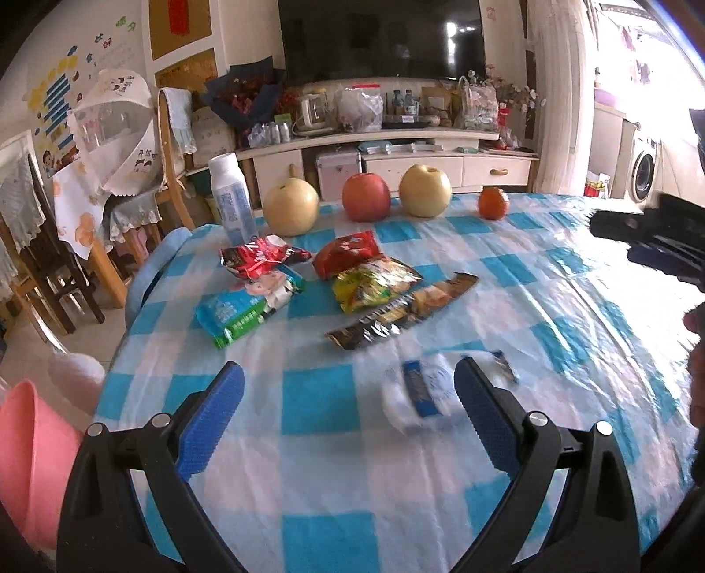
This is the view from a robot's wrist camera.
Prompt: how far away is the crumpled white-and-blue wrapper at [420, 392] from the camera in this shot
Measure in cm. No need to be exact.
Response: Around 16cm.

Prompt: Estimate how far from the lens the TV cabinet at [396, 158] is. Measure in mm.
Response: Around 1252mm.

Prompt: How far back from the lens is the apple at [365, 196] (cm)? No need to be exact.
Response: Around 36cm.

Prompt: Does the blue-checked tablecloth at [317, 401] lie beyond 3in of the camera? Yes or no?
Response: Yes.

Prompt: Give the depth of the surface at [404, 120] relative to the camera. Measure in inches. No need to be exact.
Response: Around 47in.

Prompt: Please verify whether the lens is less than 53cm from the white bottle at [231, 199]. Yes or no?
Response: Yes.

